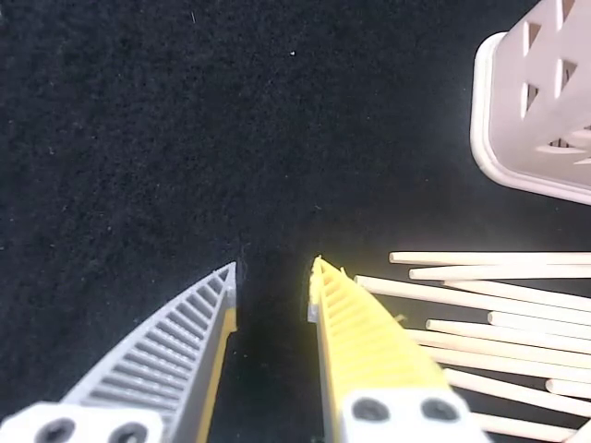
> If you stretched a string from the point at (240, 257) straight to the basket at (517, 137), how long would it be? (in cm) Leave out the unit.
11
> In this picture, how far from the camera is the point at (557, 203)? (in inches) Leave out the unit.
7
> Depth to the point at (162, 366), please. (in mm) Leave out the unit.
89
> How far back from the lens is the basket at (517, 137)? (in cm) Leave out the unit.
15
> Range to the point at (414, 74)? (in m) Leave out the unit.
0.18
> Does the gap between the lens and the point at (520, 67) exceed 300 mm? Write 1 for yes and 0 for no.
0
